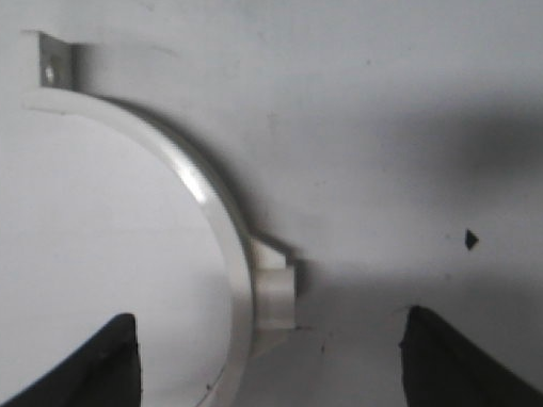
I'd like the distance from the camera to pixel (168, 3). Use centimetres. Digits only. 16.2
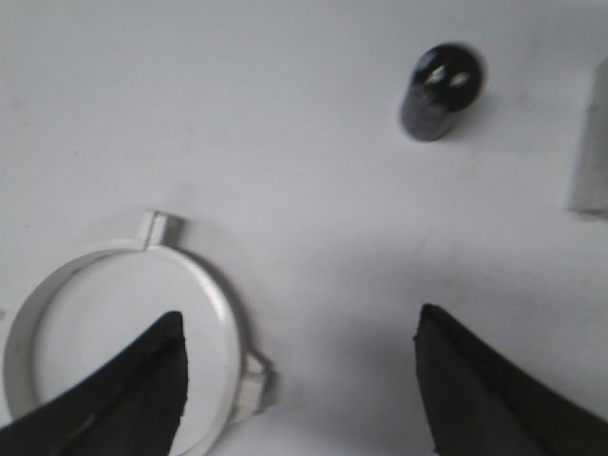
I'd like the distance from the camera to pixel (75, 200). Use centimetres. Digits only. 26.1
